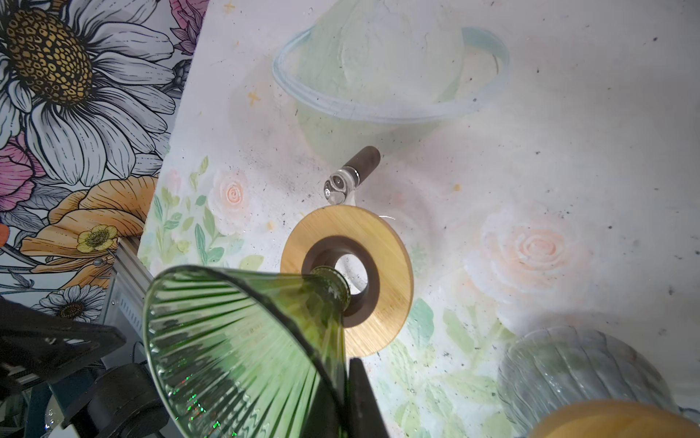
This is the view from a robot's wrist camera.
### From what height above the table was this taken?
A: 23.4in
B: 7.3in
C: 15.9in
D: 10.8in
D

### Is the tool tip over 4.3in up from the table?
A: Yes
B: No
A

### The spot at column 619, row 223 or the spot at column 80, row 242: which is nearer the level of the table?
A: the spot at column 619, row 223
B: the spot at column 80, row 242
A

